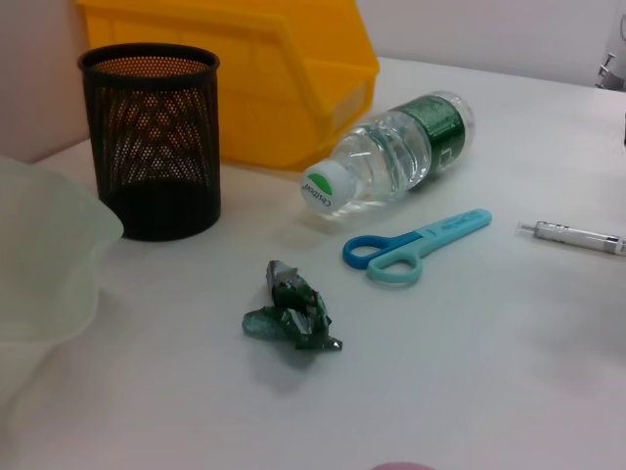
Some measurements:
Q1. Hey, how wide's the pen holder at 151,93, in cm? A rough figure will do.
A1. 7 centimeters

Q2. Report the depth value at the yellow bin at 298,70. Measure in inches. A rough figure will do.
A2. 16 inches

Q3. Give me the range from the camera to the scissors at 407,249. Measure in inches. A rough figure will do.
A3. 14 inches

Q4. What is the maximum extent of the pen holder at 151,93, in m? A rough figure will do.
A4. 0.13 meters

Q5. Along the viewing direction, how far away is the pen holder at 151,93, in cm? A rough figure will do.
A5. 33 centimeters

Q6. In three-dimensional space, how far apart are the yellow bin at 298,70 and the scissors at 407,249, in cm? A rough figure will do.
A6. 15 centimeters

